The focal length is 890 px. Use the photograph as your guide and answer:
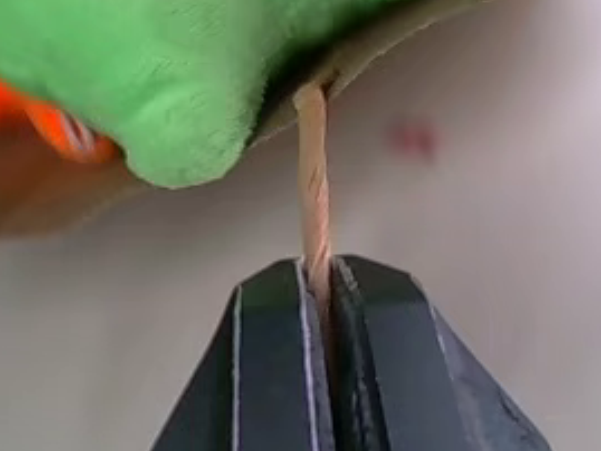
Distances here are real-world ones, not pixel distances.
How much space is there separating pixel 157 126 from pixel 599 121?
0.113 meters

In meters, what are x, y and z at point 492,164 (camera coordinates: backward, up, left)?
(-0.208, 0.014, -0.045)

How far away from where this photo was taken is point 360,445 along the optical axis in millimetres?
70

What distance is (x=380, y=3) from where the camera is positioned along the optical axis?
0.152 metres

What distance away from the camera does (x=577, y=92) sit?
0.209m

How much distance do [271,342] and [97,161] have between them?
108 millimetres

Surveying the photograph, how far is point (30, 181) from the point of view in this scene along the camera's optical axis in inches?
7.13

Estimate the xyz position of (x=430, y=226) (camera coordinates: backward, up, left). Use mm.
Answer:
(-206, 0, -30)

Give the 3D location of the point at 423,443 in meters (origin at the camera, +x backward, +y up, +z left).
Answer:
(-0.067, -0.016, -0.009)

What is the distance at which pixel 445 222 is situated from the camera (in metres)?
0.205

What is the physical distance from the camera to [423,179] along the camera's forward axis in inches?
8.39

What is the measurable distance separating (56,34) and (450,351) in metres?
0.089

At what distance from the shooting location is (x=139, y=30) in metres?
0.138

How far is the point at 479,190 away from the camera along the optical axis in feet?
0.675

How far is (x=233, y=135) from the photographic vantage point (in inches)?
5.49
